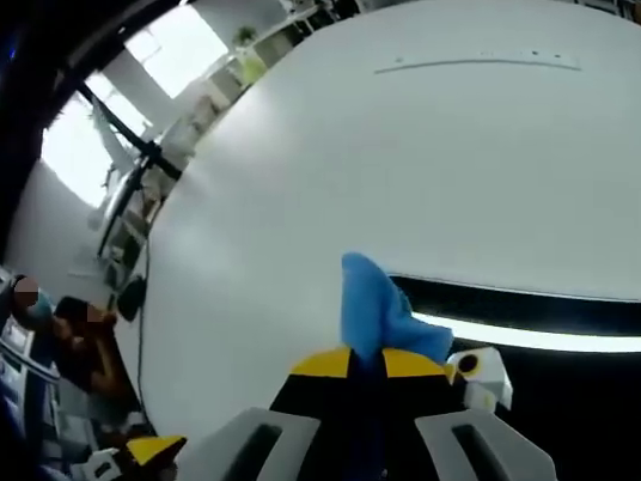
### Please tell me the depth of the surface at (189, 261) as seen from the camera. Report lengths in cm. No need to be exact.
31

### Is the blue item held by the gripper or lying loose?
Held by the gripper

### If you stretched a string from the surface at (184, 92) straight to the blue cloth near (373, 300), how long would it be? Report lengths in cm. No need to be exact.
506

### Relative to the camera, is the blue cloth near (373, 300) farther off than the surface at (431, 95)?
no

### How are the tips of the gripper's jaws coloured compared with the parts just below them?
The tips are yellow, while the parts just below them are black.

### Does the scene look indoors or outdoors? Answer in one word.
Indoors

